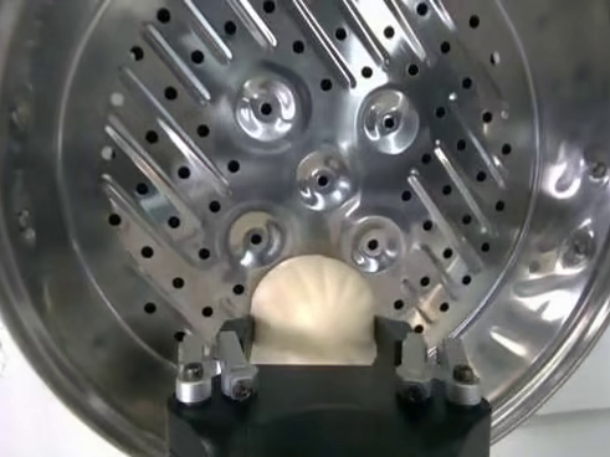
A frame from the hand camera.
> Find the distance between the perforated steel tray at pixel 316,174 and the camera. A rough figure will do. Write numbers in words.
twenty-three centimetres
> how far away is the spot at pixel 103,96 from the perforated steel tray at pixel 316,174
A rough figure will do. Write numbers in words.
twelve centimetres
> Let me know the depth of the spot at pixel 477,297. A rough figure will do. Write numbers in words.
twenty-seven centimetres
